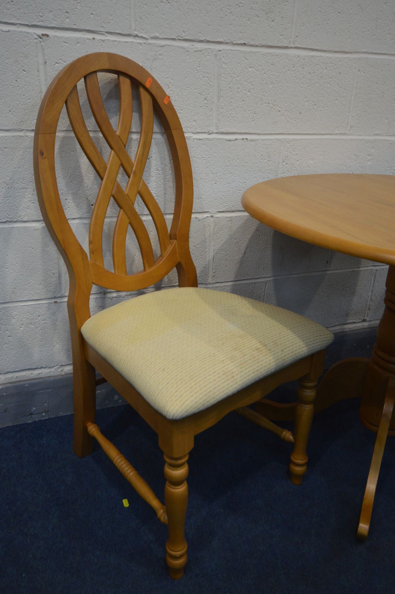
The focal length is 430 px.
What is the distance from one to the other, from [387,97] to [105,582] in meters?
1.62

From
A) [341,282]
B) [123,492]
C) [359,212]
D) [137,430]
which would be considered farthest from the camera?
[341,282]

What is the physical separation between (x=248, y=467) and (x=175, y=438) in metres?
0.54

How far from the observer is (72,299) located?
1.03m

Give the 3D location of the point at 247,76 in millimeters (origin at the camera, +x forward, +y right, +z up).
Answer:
(1234, 143, 638)

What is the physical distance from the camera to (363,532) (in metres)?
1.01

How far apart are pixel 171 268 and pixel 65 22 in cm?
66

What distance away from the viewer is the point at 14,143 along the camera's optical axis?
1.09m

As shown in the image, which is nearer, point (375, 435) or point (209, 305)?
point (209, 305)

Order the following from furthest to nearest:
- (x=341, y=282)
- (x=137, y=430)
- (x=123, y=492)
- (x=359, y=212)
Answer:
(x=341, y=282) → (x=137, y=430) → (x=123, y=492) → (x=359, y=212)

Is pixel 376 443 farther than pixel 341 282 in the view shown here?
No

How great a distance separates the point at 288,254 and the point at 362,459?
699 millimetres

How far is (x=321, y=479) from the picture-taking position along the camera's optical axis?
3.92 feet

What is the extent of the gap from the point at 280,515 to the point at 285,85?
121 cm

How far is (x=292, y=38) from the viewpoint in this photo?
1238mm

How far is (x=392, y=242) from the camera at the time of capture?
2.42 ft

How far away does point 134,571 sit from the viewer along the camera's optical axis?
37.4 inches

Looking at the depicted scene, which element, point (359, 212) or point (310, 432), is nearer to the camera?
point (359, 212)

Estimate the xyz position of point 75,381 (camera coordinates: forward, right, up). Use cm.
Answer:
(113, -32, -23)

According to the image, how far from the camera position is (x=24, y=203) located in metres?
1.15

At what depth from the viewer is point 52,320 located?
131 cm

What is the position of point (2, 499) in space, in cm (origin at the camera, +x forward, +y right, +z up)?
(112, -51, -53)

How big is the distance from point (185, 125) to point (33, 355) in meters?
0.84
